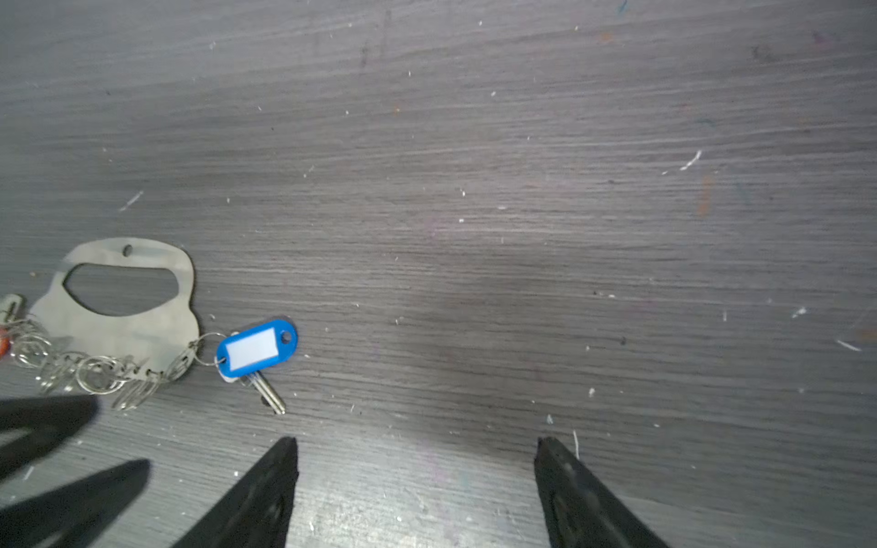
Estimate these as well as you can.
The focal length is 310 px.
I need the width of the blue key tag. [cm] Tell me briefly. 2.2 centimetres or so.
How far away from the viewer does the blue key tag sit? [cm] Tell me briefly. Maybe 16.9 centimetres.
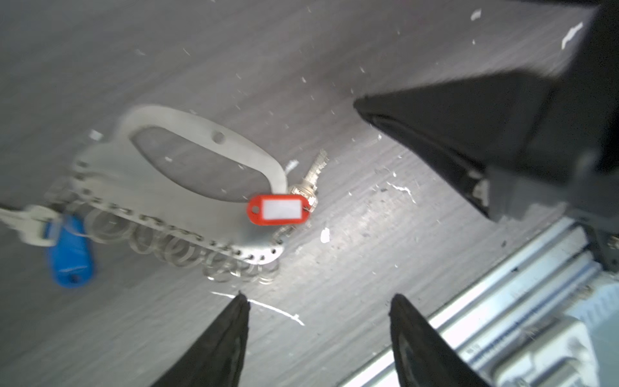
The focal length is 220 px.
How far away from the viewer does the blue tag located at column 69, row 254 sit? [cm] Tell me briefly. Maybe 14.8 centimetres.
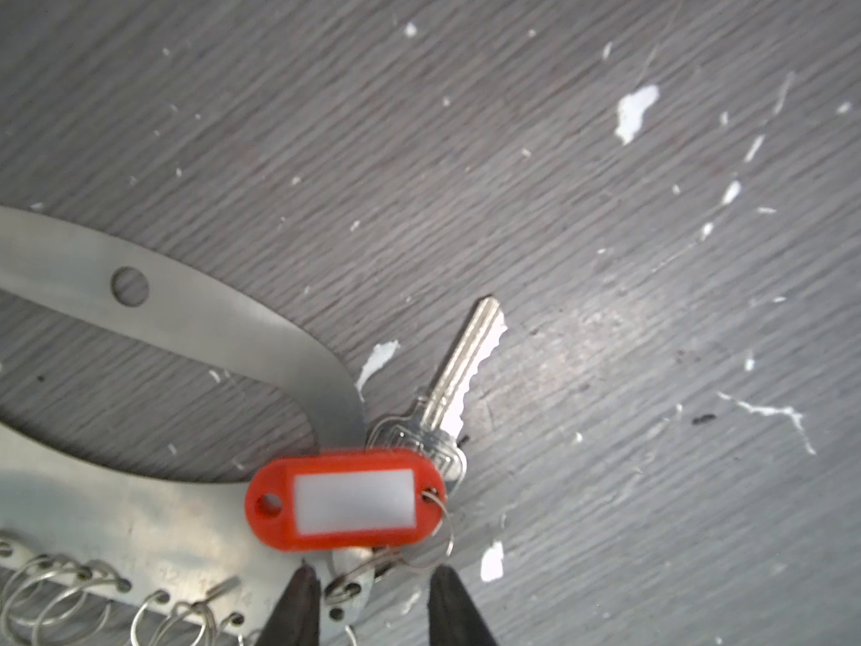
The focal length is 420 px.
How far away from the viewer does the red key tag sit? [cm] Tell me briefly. Maybe 10.3 centimetres.
